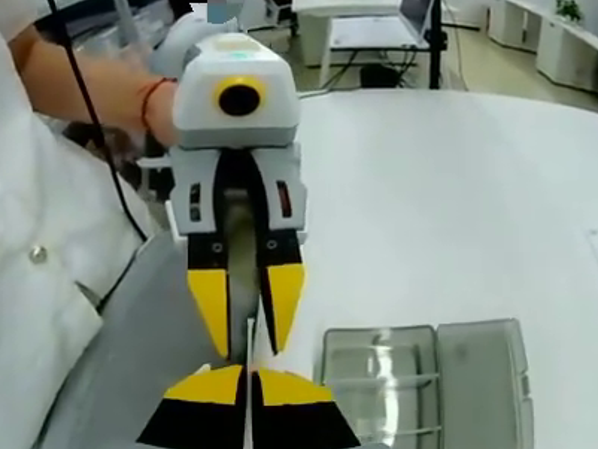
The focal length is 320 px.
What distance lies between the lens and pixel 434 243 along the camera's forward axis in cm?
41.0

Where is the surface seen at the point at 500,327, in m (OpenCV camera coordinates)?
(0.232, 0.112, 0.291)

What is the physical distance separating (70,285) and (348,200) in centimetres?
39.3

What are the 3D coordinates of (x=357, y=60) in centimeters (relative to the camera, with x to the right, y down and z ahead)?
(49.2, -126.4, 219.9)

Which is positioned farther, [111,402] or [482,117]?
[482,117]

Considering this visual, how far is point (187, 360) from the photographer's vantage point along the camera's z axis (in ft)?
0.914

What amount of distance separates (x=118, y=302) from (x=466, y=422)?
346 mm

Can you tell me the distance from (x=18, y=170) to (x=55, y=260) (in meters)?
0.065

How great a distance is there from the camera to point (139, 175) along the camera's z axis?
1021 mm

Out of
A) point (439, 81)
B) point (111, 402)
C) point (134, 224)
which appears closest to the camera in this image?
point (111, 402)

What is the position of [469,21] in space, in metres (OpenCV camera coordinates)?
(2.728, -3.014, 3.551)

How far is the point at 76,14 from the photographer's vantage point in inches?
49.92

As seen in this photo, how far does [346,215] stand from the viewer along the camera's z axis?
459mm

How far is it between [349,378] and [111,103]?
1.175ft

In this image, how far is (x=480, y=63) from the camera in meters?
2.705

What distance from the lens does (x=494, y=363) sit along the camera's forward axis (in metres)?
0.269

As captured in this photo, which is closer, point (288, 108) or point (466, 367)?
point (288, 108)

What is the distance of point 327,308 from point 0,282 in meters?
0.326

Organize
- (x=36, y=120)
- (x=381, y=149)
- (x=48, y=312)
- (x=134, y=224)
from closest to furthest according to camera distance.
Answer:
(x=48, y=312) < (x=36, y=120) < (x=134, y=224) < (x=381, y=149)

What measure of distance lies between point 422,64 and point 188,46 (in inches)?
97.33

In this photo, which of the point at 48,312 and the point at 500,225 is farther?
the point at 500,225

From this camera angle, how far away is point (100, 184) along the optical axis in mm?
232

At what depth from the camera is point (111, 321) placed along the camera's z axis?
218 mm
